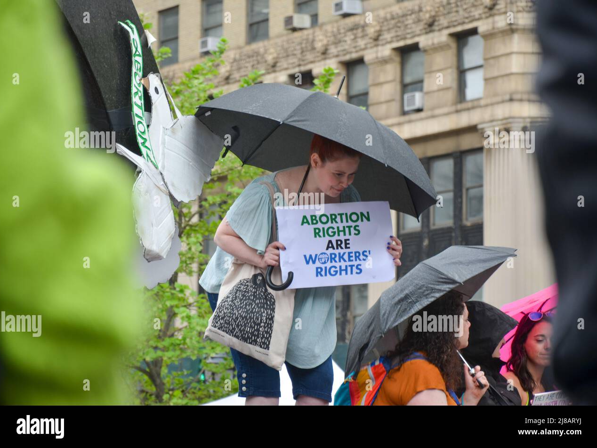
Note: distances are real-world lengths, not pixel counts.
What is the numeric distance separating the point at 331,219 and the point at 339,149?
36cm

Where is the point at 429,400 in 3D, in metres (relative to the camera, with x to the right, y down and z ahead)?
(0.64, 0.86, 4.90)

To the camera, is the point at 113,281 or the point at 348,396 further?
the point at 348,396

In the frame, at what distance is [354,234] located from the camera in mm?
4937

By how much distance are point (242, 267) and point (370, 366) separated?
0.95 m

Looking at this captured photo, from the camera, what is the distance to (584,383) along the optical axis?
3.35ft

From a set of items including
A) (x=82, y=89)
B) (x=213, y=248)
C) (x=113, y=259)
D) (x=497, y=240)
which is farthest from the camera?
(x=213, y=248)

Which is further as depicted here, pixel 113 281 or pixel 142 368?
pixel 142 368

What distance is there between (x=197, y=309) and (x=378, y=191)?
33.7ft

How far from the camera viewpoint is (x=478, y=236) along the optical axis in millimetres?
23998

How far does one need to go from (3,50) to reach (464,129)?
78.8 ft

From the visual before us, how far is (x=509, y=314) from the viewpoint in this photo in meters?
6.40

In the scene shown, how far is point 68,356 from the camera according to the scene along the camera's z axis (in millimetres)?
1008

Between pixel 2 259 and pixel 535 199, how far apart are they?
668mm

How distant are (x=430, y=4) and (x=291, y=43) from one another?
4629 mm

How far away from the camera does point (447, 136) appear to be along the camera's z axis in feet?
81.7

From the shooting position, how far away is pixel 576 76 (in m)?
1.01

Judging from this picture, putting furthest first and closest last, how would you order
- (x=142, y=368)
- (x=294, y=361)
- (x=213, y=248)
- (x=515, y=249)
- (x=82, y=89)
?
1. (x=213, y=248)
2. (x=142, y=368)
3. (x=515, y=249)
4. (x=294, y=361)
5. (x=82, y=89)

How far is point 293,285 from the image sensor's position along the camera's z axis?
4.70m

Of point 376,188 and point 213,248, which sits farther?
point 213,248

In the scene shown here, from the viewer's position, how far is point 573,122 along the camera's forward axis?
0.99 meters

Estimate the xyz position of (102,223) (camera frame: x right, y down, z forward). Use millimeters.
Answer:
(-199, -1, 1024)

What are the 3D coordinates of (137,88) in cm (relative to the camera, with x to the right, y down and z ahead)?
(-59, -50, 369)
